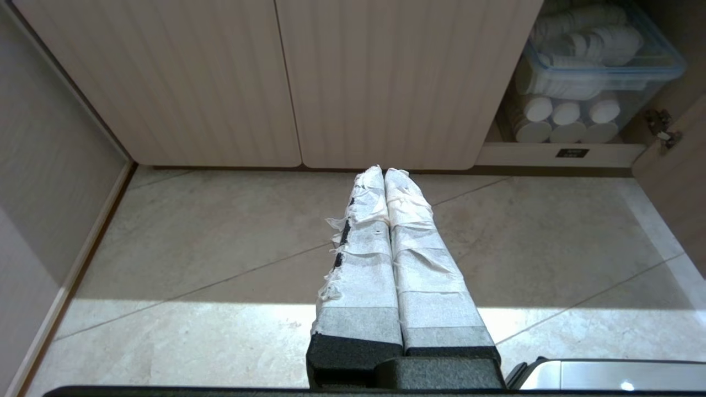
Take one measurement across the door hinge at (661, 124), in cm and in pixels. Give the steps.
Physical span: about 9.8 cm
Edges: (653, 109), (673, 146)
Span in the image = sqrt((673 - 653)^2 + (146 - 109)^2) = 42 px
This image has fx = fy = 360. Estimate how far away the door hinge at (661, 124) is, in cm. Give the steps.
Depth = focal length * physical span / span in the image = 360 * 9.8 / 42 = 84.0 cm
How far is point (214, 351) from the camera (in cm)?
70.5
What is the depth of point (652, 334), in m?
0.726
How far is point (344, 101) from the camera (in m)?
0.741
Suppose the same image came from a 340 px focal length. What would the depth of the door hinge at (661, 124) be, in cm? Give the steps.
Depth = focal length * physical span / span in the image = 340 * 9.8 / 42 = 79.3 cm
